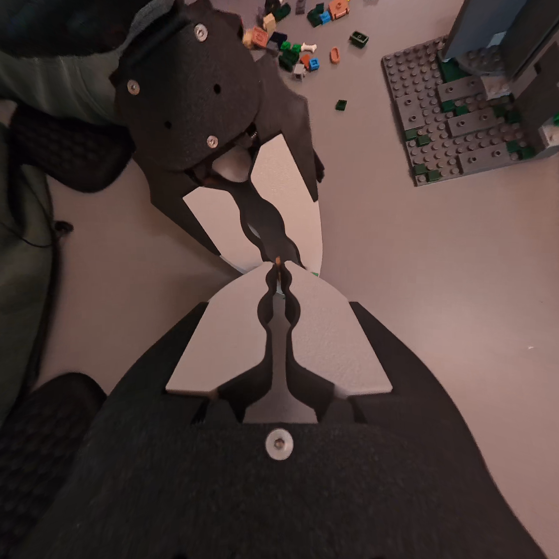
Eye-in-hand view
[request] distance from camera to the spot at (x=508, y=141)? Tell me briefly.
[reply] Roughly 180mm from the viewpoint.
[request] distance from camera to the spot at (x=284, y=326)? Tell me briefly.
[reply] Roughly 200mm from the viewpoint.
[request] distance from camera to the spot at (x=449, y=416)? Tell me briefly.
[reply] Roughly 58mm from the viewpoint.
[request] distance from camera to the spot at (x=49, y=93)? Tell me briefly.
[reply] Roughly 233mm from the viewpoint.
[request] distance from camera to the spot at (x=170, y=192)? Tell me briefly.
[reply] Roughly 136mm from the viewpoint.
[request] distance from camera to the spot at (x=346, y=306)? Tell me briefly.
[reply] Roughly 93mm from the viewpoint.
